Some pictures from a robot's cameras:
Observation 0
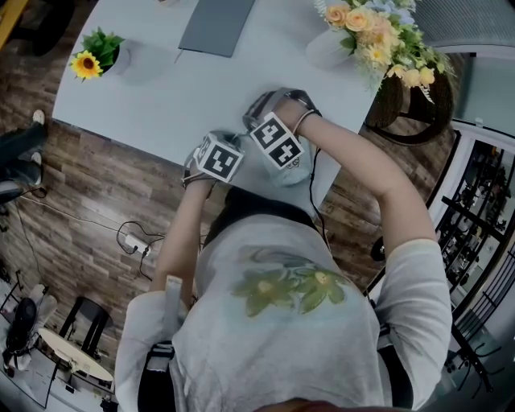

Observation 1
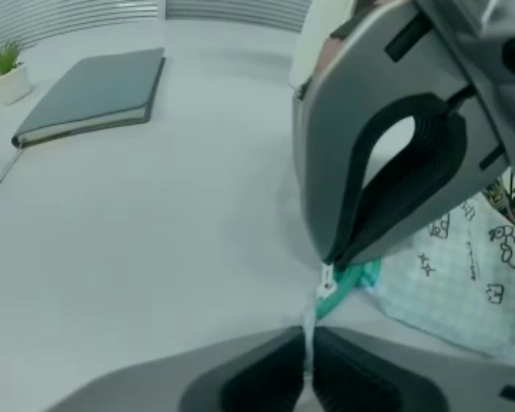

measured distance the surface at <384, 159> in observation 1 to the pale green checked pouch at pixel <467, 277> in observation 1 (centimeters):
15.6
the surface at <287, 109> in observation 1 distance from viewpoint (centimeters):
24.8
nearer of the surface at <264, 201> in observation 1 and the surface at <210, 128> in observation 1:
surface at <264, 201> in observation 1
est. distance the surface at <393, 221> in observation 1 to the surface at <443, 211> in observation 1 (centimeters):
3.1
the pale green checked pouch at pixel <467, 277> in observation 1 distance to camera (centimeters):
9.1
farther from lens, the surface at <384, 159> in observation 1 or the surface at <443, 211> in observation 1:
surface at <384, 159> in observation 1
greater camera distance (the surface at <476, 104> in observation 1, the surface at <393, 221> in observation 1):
surface at <393, 221> in observation 1
